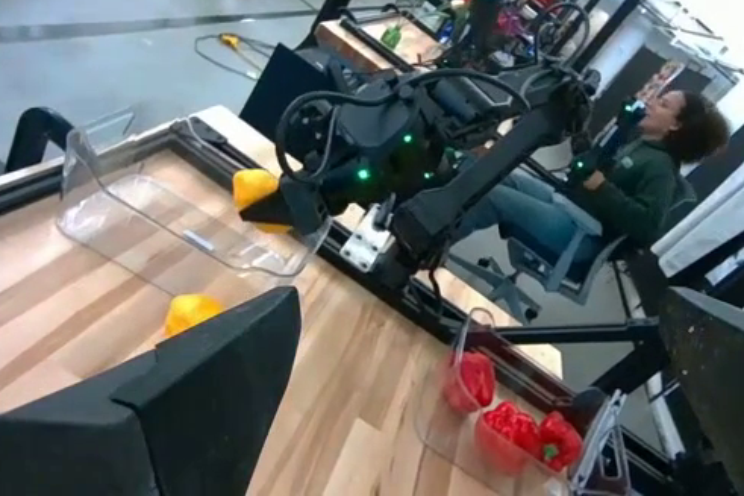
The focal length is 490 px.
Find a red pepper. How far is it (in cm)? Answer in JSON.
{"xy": [506, 433], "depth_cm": 57.7}
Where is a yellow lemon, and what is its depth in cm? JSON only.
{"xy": [193, 307], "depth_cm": 47.8}
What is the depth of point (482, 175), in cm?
64.6
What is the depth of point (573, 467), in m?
0.67
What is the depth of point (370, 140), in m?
0.43
